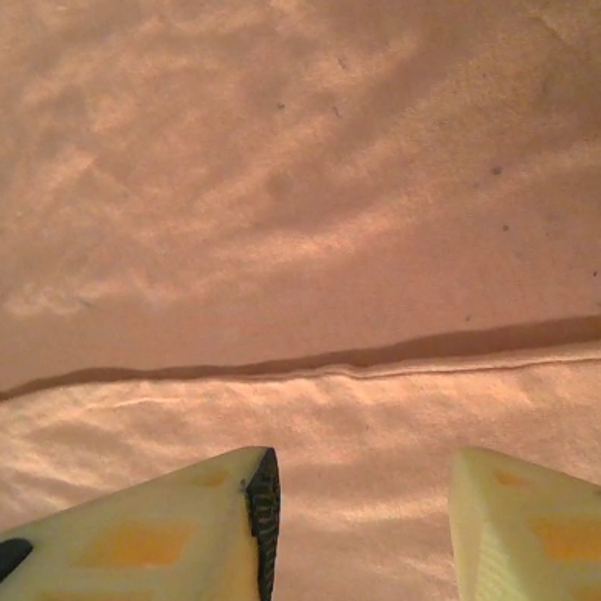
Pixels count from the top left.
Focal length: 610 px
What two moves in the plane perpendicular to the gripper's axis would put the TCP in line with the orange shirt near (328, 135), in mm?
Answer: 9 millimetres to the left, then 28 millimetres up
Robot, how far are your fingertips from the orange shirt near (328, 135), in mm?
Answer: 99 millimetres
